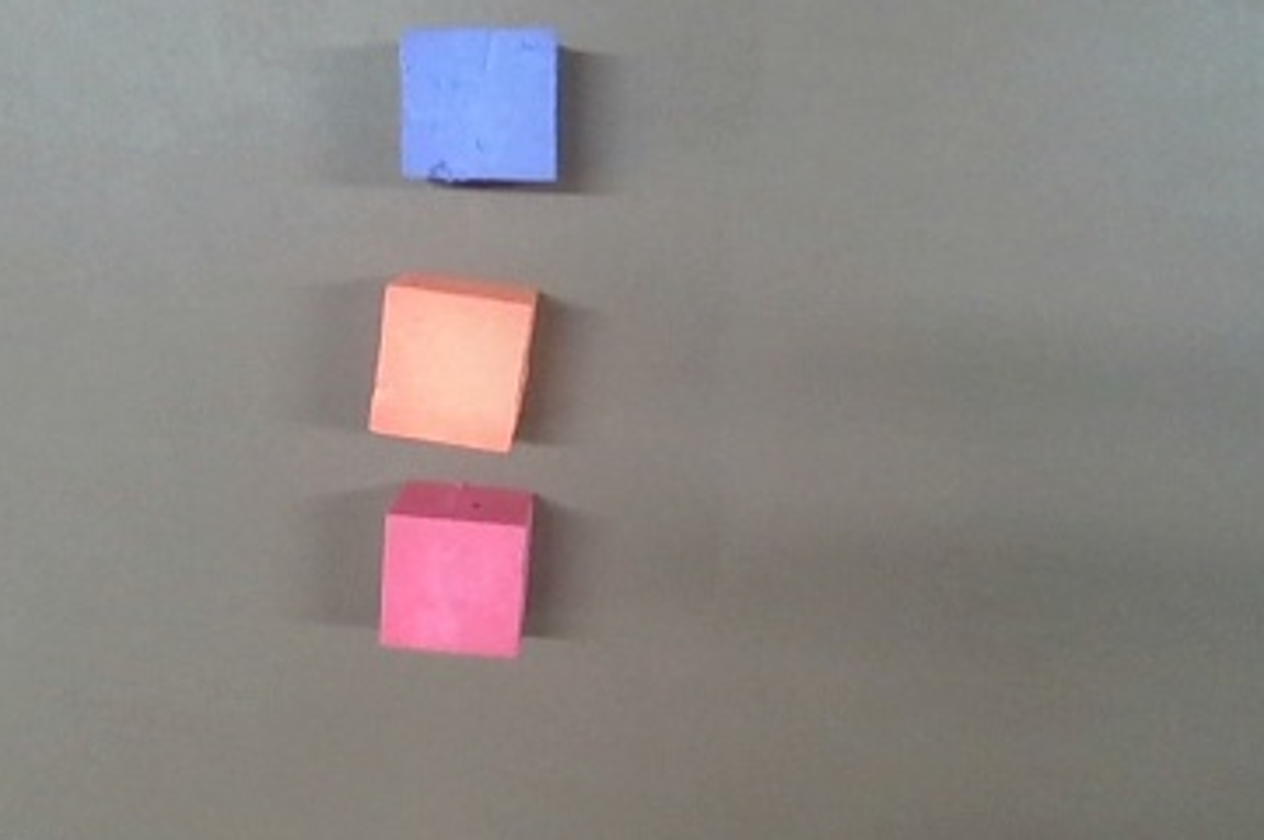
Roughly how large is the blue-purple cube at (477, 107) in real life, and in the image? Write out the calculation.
Real size ≈ 5.9 cm
Endpoints: (477, 29), (477, 180)
Apparent size = 180 − 29 = 151 px
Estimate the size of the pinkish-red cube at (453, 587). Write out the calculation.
Real size ≈ 7.3 cm
Endpoints: (447, 649), (463, 485)
Apparent size = √((463 − 447)² + (649 − 485)²) = 165 px
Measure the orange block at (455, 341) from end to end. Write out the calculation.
Real size ≈ 6.9 cm
Endpoints: (440, 443), (464, 281)
Apparent size = √((464 − 440)² + (443 − 281)²) = 164 px
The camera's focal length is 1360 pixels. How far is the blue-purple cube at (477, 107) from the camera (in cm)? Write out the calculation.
Depth = focal length × real size ÷ apparent size = 1360 × 5.9 ÷ 151 = 53.1 cm
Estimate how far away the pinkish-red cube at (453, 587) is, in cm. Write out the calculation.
Depth = focal length × real size ÷ apparent size = 1360 × 7.3 ÷ 165 = 60.2 cm
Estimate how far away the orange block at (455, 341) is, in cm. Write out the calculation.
Depth = focal length × real size ÷ apparent size = 1360 × 6.9 ÷ 164 = 57.2 cm
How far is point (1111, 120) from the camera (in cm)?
59.1
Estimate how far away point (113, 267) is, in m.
0.620
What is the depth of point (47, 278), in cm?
62.1
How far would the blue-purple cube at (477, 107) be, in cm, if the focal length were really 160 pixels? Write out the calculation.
Depth = focal length × real size ÷ apparent size = 160 × 5.9 ÷ 151 = 6.3 cm
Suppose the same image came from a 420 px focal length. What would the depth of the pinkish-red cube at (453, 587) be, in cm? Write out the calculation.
Depth = focal length × real size ÷ apparent size = 420 × 7.3 ÷ 165 = 18.6 cm
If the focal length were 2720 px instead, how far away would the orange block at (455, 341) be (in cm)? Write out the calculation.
Depth = focal length × real size ÷ apparent size = 2720 × 6.9 ÷ 164 = 114.4 cm
